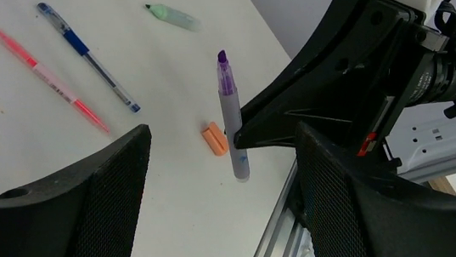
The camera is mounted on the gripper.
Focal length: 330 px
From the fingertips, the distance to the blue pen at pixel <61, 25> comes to 27.8 centimetres.
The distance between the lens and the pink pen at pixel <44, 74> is 31.4 centimetres.
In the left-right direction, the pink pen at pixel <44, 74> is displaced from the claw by 16.8 centimetres left.
